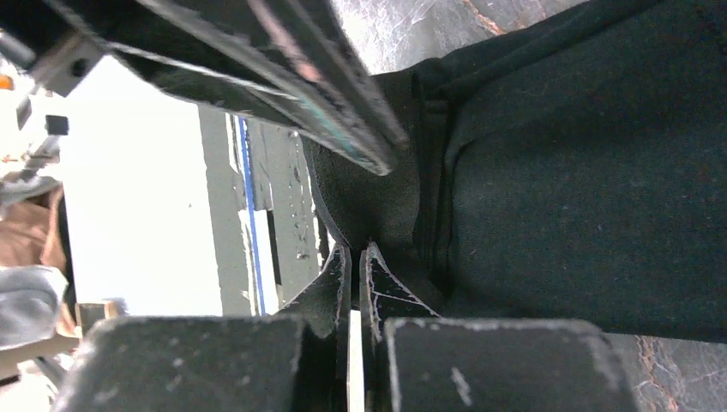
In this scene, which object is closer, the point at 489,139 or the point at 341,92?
the point at 341,92

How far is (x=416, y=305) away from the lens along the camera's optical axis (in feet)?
0.28

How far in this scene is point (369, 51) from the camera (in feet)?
0.58

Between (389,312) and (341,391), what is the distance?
0.073ft

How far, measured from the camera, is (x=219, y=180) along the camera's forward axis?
26.8 cm

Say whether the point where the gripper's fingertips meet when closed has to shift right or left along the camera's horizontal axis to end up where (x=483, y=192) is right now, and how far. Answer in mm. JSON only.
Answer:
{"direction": "right", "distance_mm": 44}

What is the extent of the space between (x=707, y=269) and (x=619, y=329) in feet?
0.09

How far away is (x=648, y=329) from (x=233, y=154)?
0.23 meters

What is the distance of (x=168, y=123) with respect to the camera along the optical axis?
1.044 feet

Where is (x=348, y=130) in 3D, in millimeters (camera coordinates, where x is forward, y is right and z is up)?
(96, -3, 20)

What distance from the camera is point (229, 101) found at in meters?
0.11

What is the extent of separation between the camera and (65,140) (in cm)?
55.2

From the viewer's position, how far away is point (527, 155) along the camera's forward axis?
0.395 feet

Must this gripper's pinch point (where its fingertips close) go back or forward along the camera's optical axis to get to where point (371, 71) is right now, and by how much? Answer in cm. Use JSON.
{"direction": "forward", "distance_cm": 2.8}

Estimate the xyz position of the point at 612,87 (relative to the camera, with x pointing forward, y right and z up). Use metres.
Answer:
(0.106, 0.072, 0.034)

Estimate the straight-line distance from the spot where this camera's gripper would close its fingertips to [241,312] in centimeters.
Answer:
15.2

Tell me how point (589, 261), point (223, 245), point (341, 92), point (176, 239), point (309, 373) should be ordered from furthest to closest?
point (176, 239)
point (223, 245)
point (589, 261)
point (341, 92)
point (309, 373)

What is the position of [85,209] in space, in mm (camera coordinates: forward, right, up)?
(514, -387, -4)

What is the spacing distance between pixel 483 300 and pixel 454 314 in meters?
0.01

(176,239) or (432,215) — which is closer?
(432,215)

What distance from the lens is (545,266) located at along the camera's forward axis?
11.7 centimetres

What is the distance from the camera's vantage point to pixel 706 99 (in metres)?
0.09

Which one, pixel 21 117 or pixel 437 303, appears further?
pixel 21 117

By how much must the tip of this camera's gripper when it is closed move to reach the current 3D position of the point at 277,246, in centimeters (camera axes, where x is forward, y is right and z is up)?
(8.4, -5.2, -0.8)

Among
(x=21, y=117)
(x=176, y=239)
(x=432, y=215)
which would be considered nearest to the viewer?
(x=432, y=215)

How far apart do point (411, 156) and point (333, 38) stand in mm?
55

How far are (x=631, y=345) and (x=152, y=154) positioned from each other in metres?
0.38
